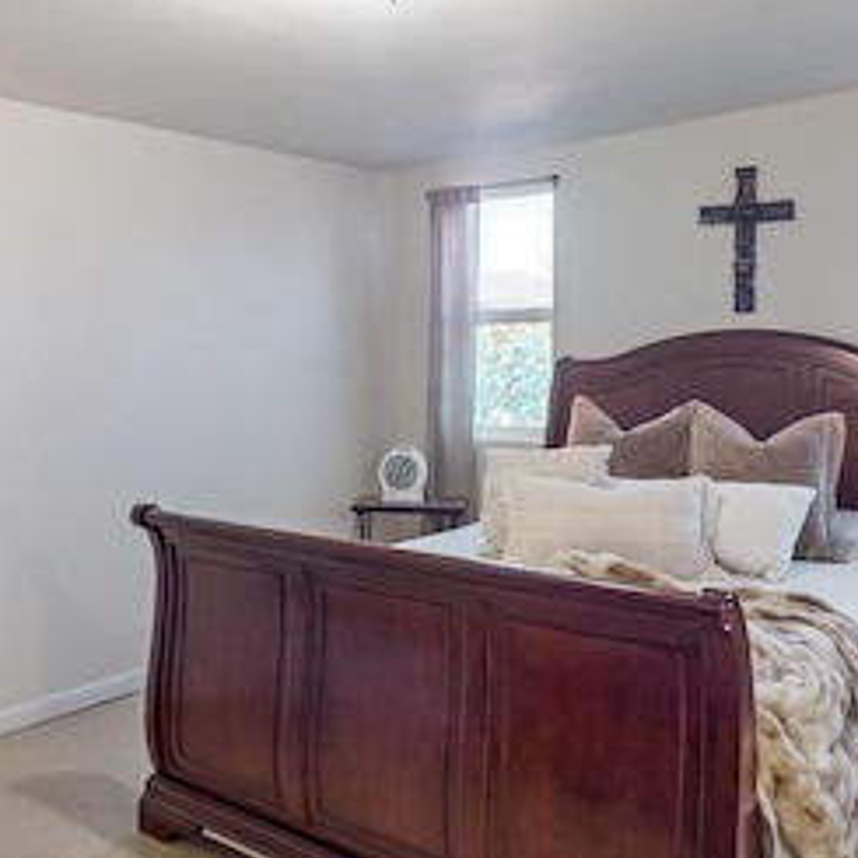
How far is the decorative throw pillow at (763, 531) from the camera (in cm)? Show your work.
Endpoints: (712, 497), (815, 497)
Real span: about 30.4 cm
Span in the image = 815 - 712 = 103 px
Focal length: about 980 px
Depth = focal length * real span / span in the image = 980 * 30.4 / 103 = 289.2 cm
